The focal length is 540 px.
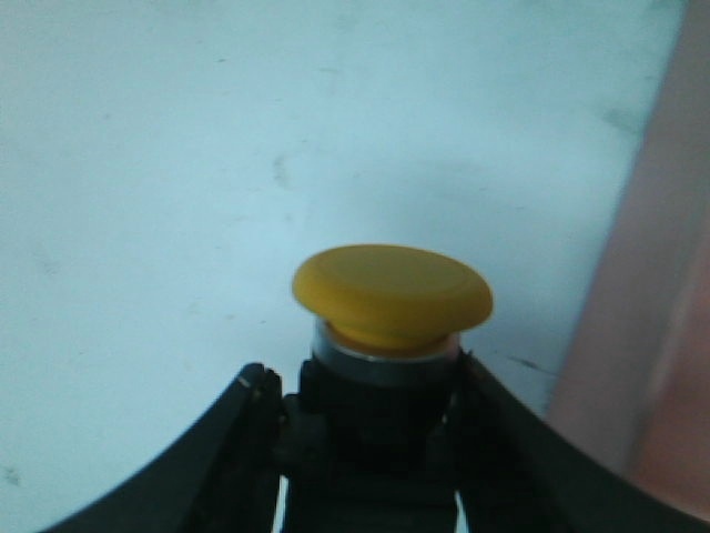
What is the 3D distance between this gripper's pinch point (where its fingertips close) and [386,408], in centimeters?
1.7

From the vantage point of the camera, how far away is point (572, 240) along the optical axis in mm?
253

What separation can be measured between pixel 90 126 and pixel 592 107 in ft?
0.796

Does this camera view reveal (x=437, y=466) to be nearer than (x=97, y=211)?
Yes

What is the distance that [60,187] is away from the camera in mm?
282

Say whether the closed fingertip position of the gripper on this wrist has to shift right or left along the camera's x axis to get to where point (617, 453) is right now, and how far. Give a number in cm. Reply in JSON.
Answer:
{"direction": "right", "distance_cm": 7.5}

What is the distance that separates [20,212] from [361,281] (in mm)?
253

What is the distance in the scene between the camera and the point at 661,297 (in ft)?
0.530

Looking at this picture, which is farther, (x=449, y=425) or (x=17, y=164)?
(x=17, y=164)

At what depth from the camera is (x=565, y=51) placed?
248mm

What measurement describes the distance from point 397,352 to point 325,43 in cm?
20.1

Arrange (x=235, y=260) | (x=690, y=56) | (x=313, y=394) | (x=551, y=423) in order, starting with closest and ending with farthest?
(x=313, y=394)
(x=690, y=56)
(x=551, y=423)
(x=235, y=260)

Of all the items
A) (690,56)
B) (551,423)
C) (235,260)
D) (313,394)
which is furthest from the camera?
(235,260)

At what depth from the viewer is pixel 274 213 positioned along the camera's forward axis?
270 mm

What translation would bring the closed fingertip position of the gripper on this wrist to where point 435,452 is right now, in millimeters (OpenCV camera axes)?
(13, 7, -9)

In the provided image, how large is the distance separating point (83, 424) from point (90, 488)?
0.034 m

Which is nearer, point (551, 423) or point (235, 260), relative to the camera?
point (551, 423)

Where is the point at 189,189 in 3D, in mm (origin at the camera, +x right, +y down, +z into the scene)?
(-81, -32, 275)

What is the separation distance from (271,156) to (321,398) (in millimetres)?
185

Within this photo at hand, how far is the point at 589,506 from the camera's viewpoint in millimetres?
64

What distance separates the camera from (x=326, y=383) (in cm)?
10.2

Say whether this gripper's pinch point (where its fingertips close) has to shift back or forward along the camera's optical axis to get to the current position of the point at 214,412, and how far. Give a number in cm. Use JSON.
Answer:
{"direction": "back", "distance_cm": 2.5}

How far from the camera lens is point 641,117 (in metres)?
0.245

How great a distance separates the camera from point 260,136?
26.9 centimetres

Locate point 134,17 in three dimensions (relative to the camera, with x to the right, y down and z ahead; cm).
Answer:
(-10.7, -11.7, 27.3)

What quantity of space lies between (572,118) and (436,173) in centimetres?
6.5

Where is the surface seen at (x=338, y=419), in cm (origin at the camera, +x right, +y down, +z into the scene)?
(-0.2, 3.1, 10.3)
